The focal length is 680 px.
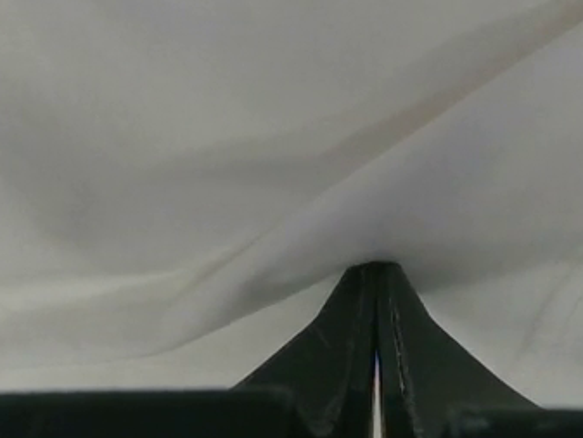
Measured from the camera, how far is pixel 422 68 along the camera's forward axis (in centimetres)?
12.2

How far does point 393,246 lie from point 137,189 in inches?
2.07

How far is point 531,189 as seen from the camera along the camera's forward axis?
13.4cm

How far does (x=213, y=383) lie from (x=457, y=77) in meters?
0.095

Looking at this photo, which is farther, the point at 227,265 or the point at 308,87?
the point at 227,265

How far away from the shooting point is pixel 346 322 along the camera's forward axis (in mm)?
106

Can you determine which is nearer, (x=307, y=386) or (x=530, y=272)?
(x=307, y=386)

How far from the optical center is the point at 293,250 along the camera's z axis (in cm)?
14.4

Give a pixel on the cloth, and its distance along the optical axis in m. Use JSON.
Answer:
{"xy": [334, 32], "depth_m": 0.119}

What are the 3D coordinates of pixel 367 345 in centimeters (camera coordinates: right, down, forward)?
(1.1, 1.8, 10.0)

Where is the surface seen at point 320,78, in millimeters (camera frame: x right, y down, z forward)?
(6, -25, 124)

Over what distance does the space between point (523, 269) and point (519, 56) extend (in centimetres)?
5.1

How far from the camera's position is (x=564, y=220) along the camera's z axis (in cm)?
13.9

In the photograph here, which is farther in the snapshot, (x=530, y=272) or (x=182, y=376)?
(x=182, y=376)

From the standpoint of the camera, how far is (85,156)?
132 millimetres

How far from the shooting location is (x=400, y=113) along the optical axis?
127mm

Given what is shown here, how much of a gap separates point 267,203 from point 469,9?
0.054 meters

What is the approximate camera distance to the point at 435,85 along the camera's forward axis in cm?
12.3
